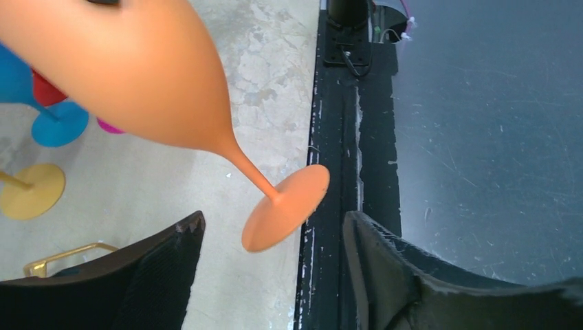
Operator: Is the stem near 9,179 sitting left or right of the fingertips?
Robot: Left, judging by the image.
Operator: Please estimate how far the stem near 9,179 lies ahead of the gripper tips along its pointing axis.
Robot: Approx. 13.2 cm.
